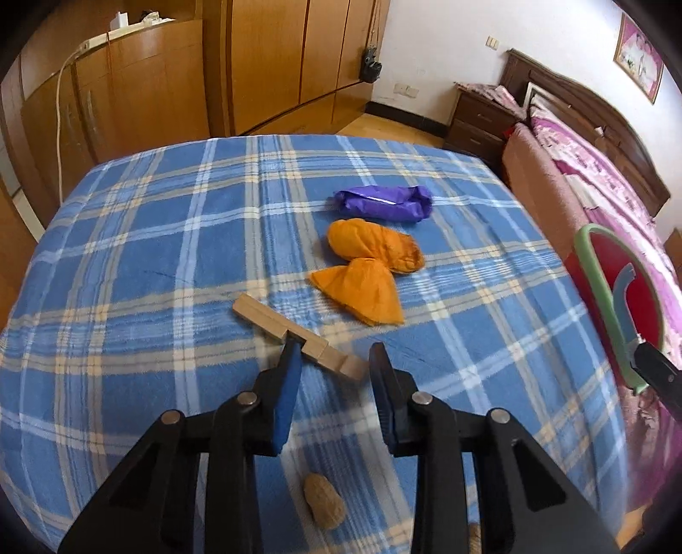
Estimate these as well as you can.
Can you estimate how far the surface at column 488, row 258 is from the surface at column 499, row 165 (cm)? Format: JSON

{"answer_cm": 174.2}

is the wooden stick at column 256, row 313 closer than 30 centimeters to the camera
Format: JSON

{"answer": true}

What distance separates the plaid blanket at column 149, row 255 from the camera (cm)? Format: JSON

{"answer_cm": 14.8}

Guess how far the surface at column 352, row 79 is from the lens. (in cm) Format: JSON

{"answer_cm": 121.6}

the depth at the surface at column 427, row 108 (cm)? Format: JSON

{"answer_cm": 163.3}

